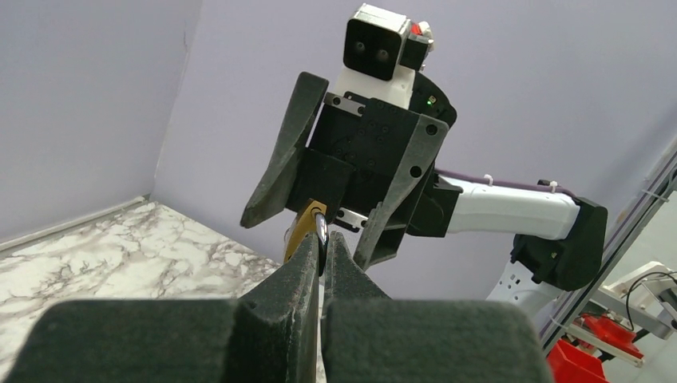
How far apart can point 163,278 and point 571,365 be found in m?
0.975

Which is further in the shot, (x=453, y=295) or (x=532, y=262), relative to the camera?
(x=453, y=295)

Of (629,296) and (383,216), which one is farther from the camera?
(629,296)

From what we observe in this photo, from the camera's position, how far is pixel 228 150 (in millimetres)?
864

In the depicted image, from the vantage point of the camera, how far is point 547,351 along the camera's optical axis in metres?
0.801

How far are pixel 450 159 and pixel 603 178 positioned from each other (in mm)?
315

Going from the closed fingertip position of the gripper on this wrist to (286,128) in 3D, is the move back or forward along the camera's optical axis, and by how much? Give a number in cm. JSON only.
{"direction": "forward", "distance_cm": 8.0}

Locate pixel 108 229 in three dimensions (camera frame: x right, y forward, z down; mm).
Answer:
(-492, 722, 72)

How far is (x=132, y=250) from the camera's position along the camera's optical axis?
0.695 m

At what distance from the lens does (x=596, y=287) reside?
0.746 meters

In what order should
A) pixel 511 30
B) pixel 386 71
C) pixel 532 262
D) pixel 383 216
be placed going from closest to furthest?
pixel 383 216 < pixel 386 71 < pixel 532 262 < pixel 511 30

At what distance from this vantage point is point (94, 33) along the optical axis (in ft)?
1.891

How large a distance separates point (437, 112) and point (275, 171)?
17.5 centimetres

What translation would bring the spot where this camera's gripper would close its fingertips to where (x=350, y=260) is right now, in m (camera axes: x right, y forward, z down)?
(0.010, -0.041, 0.002)

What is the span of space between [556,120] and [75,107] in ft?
3.014

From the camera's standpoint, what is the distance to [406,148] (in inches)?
9.05

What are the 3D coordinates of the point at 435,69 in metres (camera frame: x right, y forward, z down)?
(0.197, 0.726, -0.266)

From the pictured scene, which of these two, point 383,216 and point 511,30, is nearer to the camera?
point 383,216

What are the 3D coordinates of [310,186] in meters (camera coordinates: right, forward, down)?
(-0.023, 0.259, -0.007)

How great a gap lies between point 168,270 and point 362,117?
1.971 feet

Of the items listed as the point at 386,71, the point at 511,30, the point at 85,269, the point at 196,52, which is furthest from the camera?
the point at 196,52

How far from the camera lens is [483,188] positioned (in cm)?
38.9

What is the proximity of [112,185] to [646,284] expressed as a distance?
3.546 ft

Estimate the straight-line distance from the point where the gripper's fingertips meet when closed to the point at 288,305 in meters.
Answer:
0.076

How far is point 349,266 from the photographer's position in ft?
0.335

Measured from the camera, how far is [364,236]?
0.191m

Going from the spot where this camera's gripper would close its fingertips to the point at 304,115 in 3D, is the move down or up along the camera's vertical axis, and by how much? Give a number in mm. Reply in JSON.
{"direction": "up", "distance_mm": 73}
